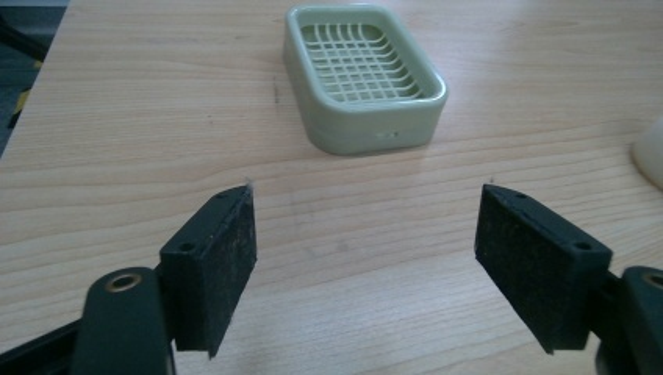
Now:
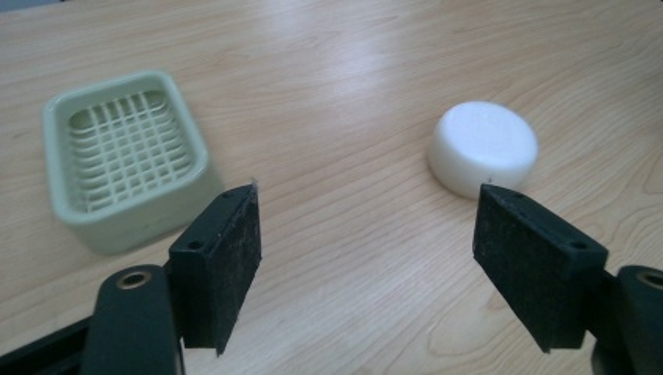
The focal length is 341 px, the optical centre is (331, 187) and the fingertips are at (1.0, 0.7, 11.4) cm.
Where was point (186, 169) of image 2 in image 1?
[411, 97]
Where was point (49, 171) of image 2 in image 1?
[302, 61]
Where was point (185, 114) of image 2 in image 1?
[417, 49]
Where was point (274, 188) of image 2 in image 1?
[480, 140]
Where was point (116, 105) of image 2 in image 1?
[337, 29]
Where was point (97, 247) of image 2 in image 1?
[324, 144]
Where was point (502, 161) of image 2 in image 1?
out of view
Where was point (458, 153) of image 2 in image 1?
out of view
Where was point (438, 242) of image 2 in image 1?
[650, 232]
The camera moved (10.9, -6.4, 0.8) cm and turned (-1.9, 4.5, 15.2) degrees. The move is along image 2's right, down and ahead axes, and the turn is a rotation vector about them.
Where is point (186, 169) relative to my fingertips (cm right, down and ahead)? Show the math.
Same point in image 1: (411, 97)
Lens distortion: small
Corrected for the turn = (411, 97) rotated by (1.9, -4.5, -15.2) degrees = (357, 72)
Shift in x = 357 − 186 = 171 px
Pixels from centre = 357 − 331 = 26 px
Depth = (focal length × move right − pixels from centre × move ahead) / shift = (341 × 10.9 − 26 × 0.8) / 171 = (3716.9 − 20.8) / 171 = 3696.1 / 171 = 21.6 cm
Right of the camera = (x − centre x) × depth / focal length = (186 − 331) × 21.6 / 341 = -9.2 cm
Down from the camera = (y − centre y) × depth / focal length = (169 − 187) × 21.6 / 341 = -1.1 cm
From the fingertips = (right, down, depth) − fingertips = (-9.2, -1.1, 21.6) − (1.0, 0.7, 11.4) = (-10.2, -1.8, 10.2) cm
Would the fingertips close on that exact spot? no
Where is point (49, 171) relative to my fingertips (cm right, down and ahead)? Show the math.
Same point in image 1: (302, 61)
Lens distortion: small
Corrected for the turn = (302, 61) rotated by (1.9, -4.5, -15.2) degrees = (240, 62)
Shift in x = 240 − 49 = 191 px
Pixels from centre = 240 − 331 = -91 px
Depth = (focal length × move right − pixels from centre × move ahead) / shift = (341 × 10.9 − (-91) × 0.8) / 191 = (3716.9 − (-72.8)) / 191 = 3789.7 / 191 = 19.8 cm
Right of the camera ≈ -16.6 cm
Down from the camera ≈ -1.0 cm
From the fingertips = (right, down, depth) − fingertips = (-16.6, -1.0, 19.8) − (1.0, 0.7, 11.4) = (-17.6, -1.7, 8.4) cm
Would the fingertips close on that exact spot? no
